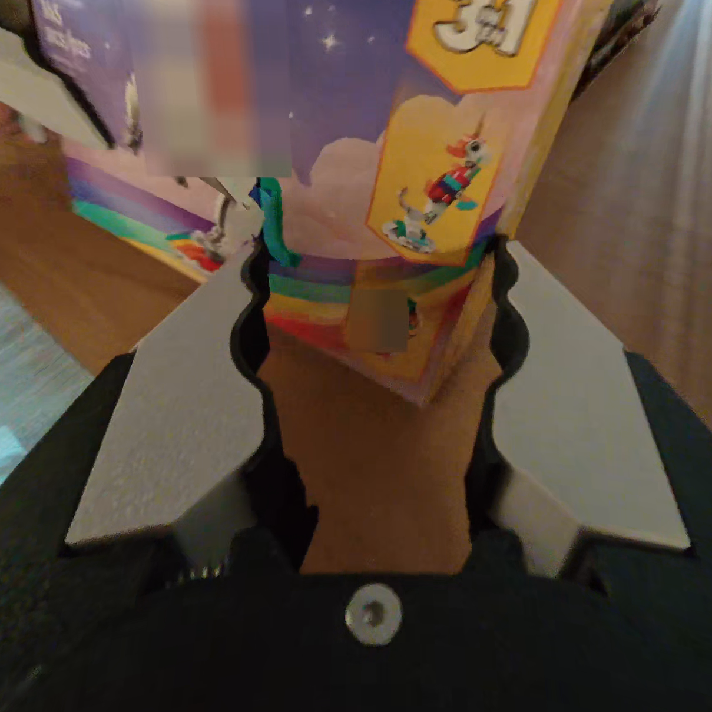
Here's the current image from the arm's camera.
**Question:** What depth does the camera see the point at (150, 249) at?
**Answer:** 21.6 cm

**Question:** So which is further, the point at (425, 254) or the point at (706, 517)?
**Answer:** the point at (425, 254)

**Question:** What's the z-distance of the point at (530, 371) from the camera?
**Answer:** 8.6 cm

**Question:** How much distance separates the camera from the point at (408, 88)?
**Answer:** 11.4 cm

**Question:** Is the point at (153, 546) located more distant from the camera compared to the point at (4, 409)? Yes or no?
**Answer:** no

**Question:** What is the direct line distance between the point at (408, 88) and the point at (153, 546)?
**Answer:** 11.2 cm

